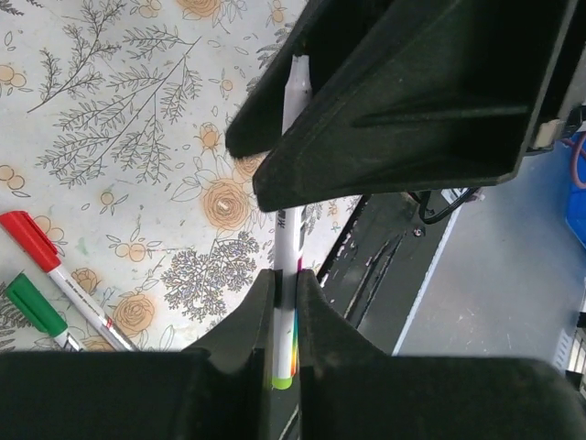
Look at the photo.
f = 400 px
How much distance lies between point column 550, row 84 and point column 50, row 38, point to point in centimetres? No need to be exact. 28 cm
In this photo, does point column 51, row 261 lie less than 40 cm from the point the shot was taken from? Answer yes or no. yes
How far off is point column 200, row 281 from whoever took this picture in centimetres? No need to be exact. 30 cm
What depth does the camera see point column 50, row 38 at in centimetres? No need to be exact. 25 cm
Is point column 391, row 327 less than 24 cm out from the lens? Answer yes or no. no
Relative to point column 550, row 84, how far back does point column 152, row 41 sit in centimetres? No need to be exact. 17 cm
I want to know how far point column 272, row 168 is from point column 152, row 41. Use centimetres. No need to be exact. 24 cm
